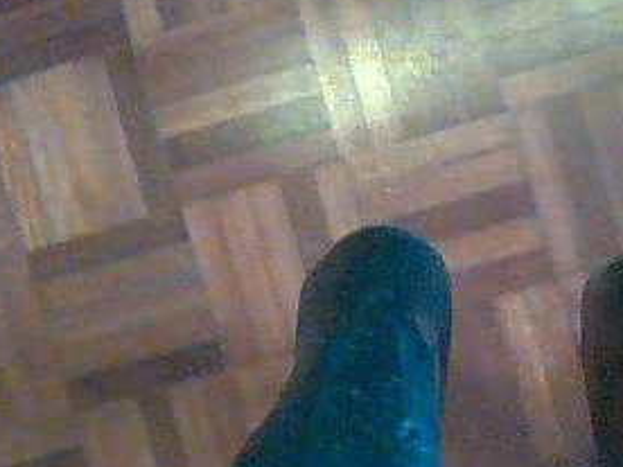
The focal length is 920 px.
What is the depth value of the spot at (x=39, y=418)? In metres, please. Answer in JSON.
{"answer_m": 0.750}

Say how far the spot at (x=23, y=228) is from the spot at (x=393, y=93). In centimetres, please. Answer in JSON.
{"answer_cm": 30.9}

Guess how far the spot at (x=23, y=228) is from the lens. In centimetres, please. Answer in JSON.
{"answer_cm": 74.8}

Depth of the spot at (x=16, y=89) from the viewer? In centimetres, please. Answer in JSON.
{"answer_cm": 74.3}

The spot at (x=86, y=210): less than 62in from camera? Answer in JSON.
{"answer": true}

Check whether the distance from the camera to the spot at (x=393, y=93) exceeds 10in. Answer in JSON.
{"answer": true}

